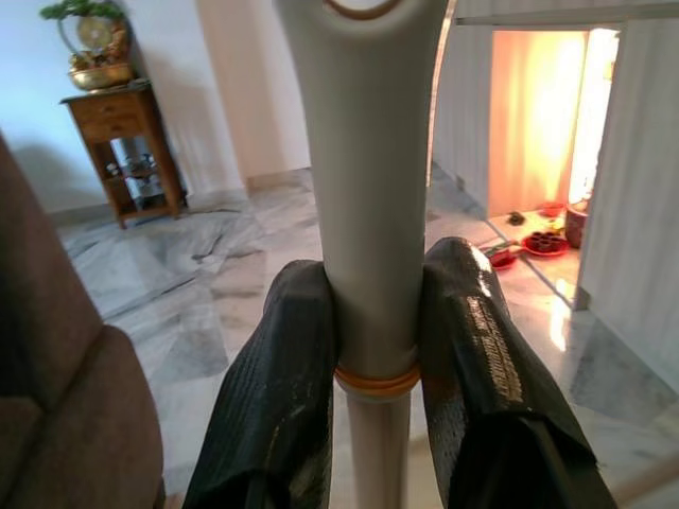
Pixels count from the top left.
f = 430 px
In the comparison between pixel (638, 361) and pixel (346, 140), the closer to the camera is pixel (346, 140).
Looking through the camera, pixel (310, 318) is about 7.0cm away.
When pixel (659, 433) and pixel (327, 135) are compared by camera distance, the farther is pixel (659, 433).
The distance between the lens and pixel (399, 232) is 7.6cm.
The picture puts pixel (647, 415) at a depth of 91.7cm.
Between pixel (346, 140) and pixel (659, 433), the distance is 110.5cm.
In the real scene, pixel (647, 415) and pixel (638, 361) are separated by 15.8cm, point to point.
